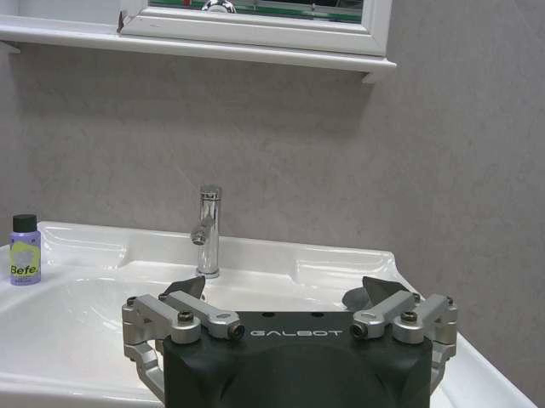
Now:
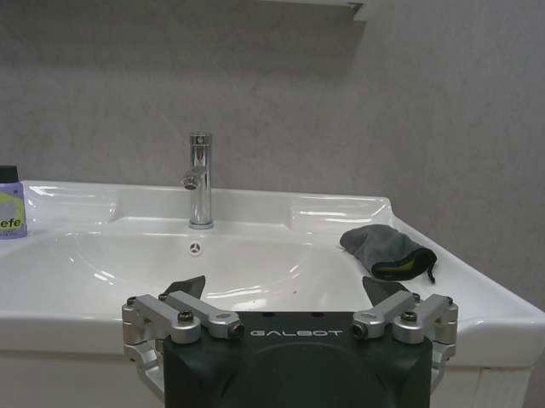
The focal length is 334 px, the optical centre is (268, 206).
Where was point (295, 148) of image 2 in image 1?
[302, 200]
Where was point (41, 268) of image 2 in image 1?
[51, 316]
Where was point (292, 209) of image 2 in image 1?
[297, 261]
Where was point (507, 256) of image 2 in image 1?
[514, 314]
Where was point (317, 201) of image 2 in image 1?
[322, 253]
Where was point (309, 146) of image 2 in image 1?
[316, 199]
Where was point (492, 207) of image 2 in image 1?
[498, 265]
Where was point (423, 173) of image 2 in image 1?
[428, 229]
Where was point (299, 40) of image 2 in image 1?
[309, 99]
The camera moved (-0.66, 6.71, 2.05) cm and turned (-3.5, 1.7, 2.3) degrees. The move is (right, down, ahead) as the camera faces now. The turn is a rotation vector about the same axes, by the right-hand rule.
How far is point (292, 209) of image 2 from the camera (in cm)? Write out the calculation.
In image 1: (297, 261)
Lens distortion: small
Without the rotation = (297, 261) rotated by (3.5, -1.7, -2.3) degrees = (289, 239)
Disparity in y = 239 − 209 = 30 px
Pixels from centre = 239 − 206 = 33 px
Depth = (focal length × move down − pixels from centre × move ahead) ÷ disparity = (334 × 6.71 − 33 × 2.05) ÷ 30 = (2241.14 − 67.65) ÷ 30 = 2173.49 ÷ 30 = 72.4 cm
